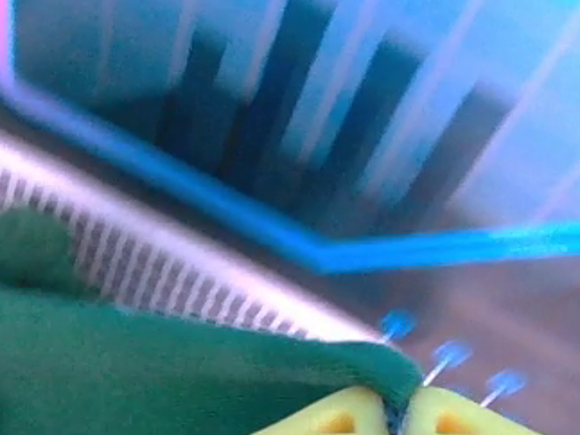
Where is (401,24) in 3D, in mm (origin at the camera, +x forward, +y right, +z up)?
(282, 46, 80)

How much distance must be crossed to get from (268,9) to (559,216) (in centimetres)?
16.2

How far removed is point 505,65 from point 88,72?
0.218 m

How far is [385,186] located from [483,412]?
0.266m

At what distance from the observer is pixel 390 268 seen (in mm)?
381

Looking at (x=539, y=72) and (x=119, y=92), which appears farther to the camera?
(x=119, y=92)

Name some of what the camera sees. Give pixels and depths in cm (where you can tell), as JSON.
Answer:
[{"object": "white basket", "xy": [81, 234], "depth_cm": 43.9}, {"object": "dark green t-shirt", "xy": [45, 407]}]

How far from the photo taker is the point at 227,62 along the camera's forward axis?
334 millimetres

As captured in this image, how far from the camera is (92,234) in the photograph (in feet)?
1.433

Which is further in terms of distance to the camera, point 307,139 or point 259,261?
point 259,261

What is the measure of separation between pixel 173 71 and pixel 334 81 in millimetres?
86

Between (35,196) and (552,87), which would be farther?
(35,196)

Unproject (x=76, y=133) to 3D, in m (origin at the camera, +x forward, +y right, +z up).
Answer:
(0.413, -0.120, 0.048)

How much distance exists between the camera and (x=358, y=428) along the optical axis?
8.1 centimetres

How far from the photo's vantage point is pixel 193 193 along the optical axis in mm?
406

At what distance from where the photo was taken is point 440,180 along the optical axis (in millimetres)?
327

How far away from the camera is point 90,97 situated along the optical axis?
38.9 centimetres

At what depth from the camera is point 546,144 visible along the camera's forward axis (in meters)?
0.290
